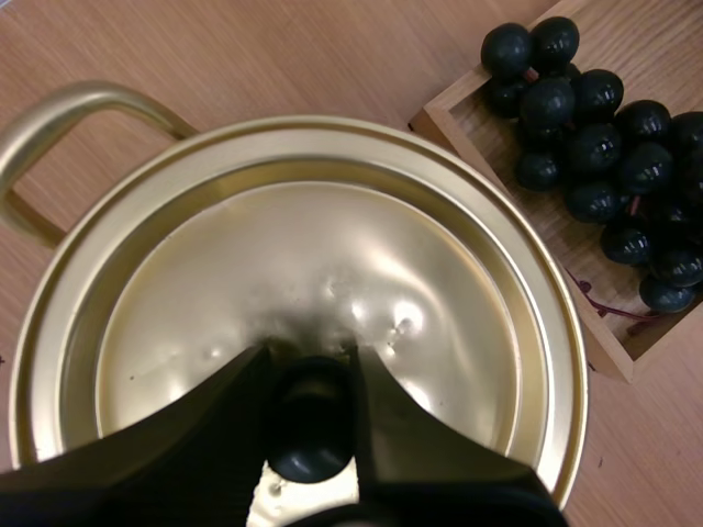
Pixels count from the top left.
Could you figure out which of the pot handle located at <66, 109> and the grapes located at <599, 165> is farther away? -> The grapes.
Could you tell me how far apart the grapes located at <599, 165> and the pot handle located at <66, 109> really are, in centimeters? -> About 17.9 centimeters.
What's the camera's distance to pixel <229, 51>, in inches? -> About 7.7 inches.
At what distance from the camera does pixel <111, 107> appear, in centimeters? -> About 10.7 centimeters.
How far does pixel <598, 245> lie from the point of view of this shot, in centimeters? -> About 21.0 centimeters.
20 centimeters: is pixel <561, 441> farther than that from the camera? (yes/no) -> No.
